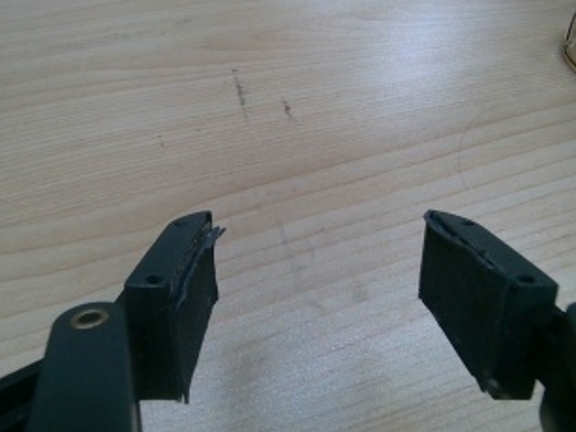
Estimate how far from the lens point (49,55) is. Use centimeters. About 23.1 cm
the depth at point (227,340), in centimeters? About 14.3 cm
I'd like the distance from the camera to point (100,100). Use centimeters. About 21.0 cm
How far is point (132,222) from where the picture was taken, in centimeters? About 16.9 cm
